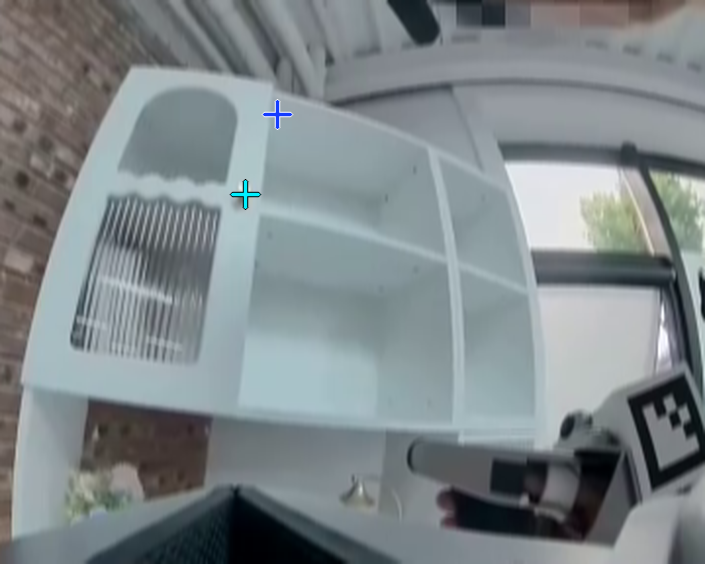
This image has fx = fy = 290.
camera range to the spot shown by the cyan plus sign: 42.8 cm
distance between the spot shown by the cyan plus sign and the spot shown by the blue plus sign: 31.5 cm
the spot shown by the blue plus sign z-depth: 62.7 cm
